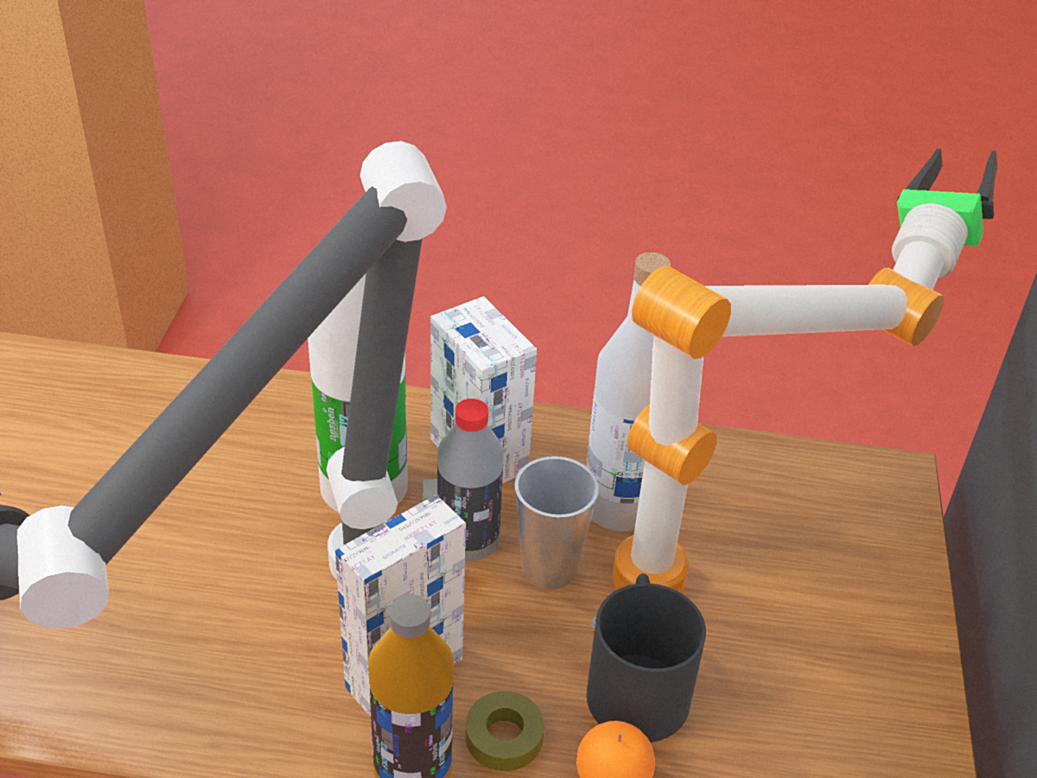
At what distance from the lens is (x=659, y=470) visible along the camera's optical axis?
1131 millimetres

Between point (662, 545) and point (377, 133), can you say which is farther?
point (377, 133)

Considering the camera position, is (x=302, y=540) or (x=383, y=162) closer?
(x=383, y=162)

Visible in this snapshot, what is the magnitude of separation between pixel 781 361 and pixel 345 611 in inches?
73.05

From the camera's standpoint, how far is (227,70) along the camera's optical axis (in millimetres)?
3592

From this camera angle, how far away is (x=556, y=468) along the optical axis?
1.221 m

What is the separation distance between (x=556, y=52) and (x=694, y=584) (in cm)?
274.7

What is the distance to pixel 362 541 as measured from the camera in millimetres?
1037

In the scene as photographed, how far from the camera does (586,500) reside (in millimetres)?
1217

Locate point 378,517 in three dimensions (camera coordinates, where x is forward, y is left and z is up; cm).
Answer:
(117.6, 12.5, -11.5)

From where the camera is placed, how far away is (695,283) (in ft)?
3.318

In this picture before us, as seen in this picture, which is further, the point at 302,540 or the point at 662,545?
the point at 302,540

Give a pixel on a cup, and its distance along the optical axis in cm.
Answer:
(553, 533), 117.8 cm

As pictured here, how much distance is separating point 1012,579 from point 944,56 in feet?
9.758

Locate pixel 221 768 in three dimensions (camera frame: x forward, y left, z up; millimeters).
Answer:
(1087, 245, -314)

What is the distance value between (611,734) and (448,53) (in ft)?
9.650

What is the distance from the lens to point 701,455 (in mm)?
1121

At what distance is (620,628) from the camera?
3.786ft
